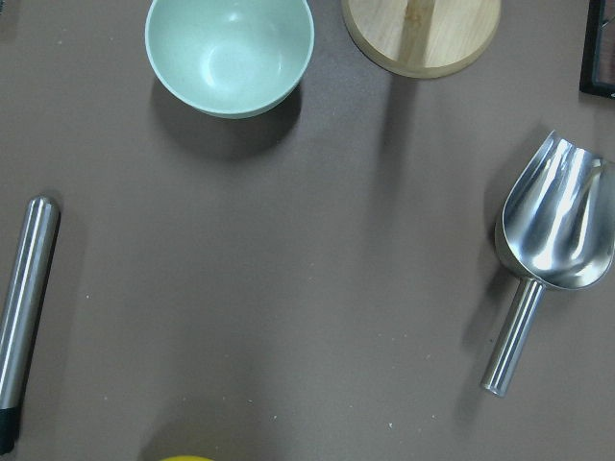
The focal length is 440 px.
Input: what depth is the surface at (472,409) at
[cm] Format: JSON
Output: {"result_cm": 37.8}
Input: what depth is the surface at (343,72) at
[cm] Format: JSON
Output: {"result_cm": 41.2}
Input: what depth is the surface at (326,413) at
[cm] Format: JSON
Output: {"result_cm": 37.4}
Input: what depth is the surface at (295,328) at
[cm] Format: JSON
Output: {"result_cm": 38.2}
